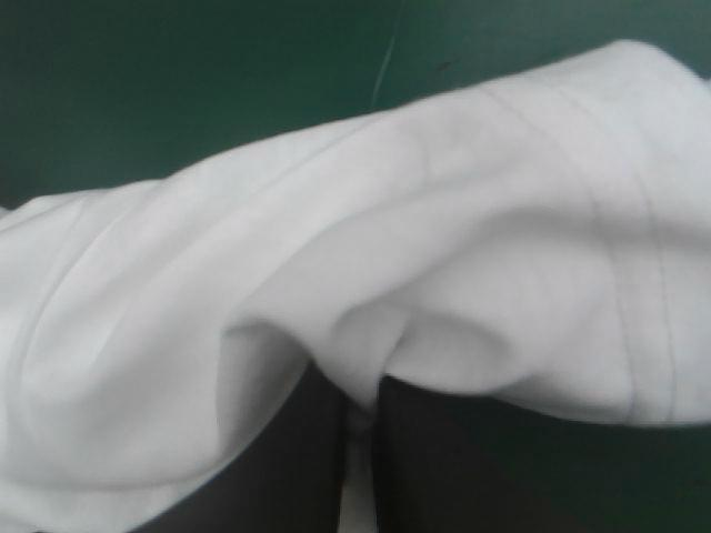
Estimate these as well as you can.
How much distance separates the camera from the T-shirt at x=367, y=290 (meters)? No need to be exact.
roughly 0.10 meters
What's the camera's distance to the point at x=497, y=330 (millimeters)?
roughly 95 millimeters
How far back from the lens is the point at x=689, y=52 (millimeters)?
roughly 92 millimeters
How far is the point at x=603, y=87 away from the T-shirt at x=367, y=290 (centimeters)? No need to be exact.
roughly 5 centimeters
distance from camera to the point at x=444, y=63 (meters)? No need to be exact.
roughly 0.11 meters
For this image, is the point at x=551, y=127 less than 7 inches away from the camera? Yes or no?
yes
